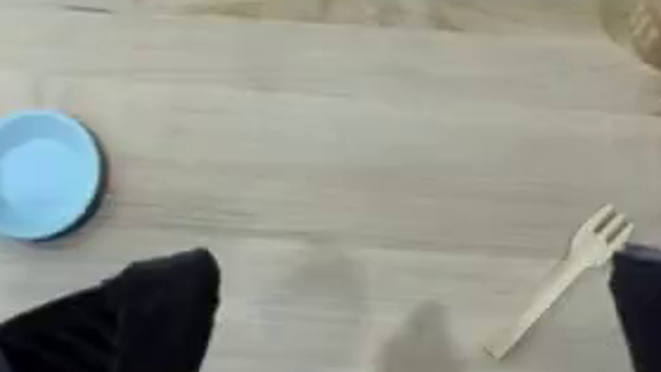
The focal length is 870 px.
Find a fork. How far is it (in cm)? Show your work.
Position in the image: (591, 254)
Endpoints: (486, 351), (622, 216)
Size in the image = √((622 - 486)² + (351 - 216)²) = 192 px
Physical size ≈ 11.3 cm
Depth = focal length · physical size / size in the image = 870 · 11.3 / 192 = 51.2 cm
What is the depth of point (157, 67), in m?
0.534
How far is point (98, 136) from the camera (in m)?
0.528
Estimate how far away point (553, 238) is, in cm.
51.0
